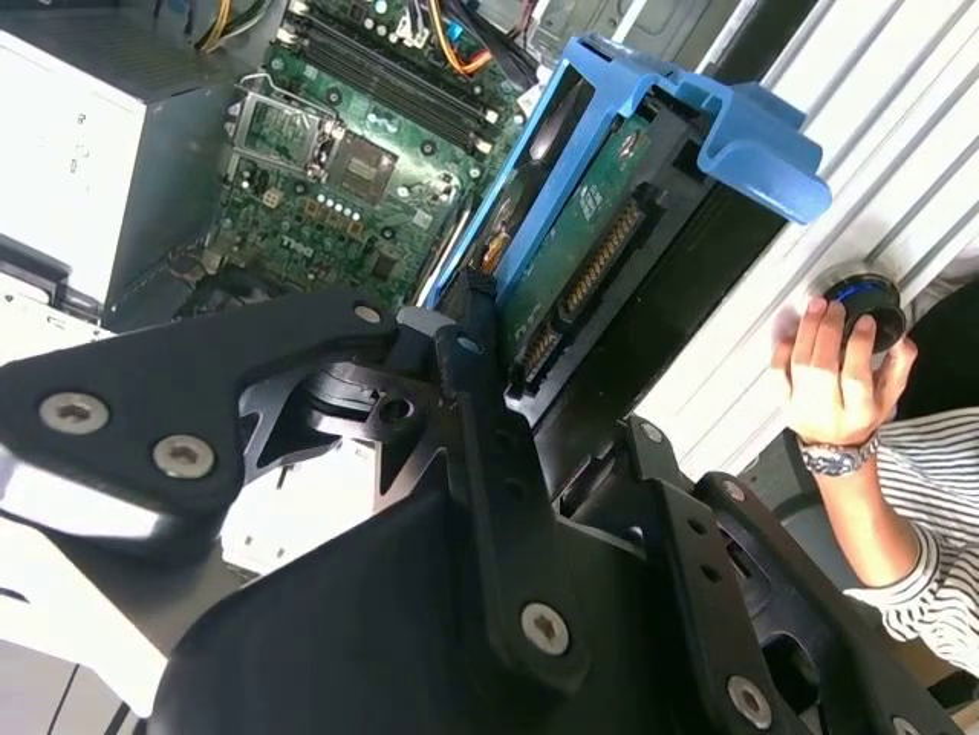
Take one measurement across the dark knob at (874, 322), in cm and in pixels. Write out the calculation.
Physical span ≈ 6.4 cm
Edges: (853, 275), (886, 349)
Span in the image = √((886 - 853)² + (349 - 275)²) = 81 px
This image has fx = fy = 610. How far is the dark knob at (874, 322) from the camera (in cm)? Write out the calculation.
Depth = focal length × physical span / span in the image = 610 × 6.4 / 81 = 48.2 cm
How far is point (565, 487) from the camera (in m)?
0.12
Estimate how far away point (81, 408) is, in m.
0.07
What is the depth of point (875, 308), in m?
0.46
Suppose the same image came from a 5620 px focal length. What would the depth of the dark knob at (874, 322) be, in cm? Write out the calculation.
Depth = focal length × physical span / span in the image = 5620 × 6.4 / 81 = 444.0 cm
